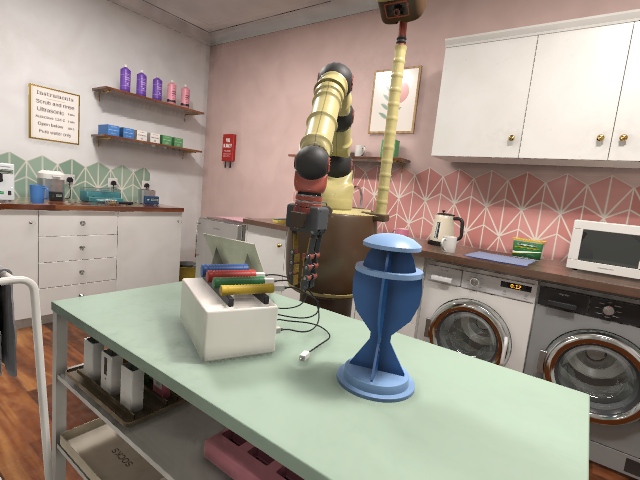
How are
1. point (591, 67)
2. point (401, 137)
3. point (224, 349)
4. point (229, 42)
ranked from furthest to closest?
point (229, 42), point (401, 137), point (591, 67), point (224, 349)

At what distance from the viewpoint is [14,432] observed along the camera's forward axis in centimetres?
166.9

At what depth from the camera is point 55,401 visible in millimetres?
1126

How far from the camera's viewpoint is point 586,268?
6.387ft

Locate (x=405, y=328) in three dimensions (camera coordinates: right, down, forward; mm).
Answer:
(539, 558, 2358)

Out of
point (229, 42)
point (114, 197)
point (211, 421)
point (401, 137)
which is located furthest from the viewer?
point (229, 42)

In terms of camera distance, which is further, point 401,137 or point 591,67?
point 401,137

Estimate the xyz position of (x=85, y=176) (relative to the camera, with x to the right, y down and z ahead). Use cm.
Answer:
(-212.1, -57.4, 338.4)

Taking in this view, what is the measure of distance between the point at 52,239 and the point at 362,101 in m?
2.604

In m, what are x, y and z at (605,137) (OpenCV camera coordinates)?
(1.471, -0.528, 1.928)

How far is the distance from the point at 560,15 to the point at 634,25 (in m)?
0.552

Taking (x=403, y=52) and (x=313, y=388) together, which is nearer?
(x=313, y=388)

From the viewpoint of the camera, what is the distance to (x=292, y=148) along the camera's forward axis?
11.726 feet

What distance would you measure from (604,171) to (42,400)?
2776mm

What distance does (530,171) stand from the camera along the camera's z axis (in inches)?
95.27

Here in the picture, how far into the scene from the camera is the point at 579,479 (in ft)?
1.880

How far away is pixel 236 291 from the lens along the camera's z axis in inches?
33.96

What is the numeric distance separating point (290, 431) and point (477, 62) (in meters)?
2.384

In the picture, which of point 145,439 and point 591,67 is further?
point 591,67

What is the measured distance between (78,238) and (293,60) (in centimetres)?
240.8

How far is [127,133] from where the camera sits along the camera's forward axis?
3.392 meters

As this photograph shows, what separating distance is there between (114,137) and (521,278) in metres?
3.345

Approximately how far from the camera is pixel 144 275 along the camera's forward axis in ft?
10.999
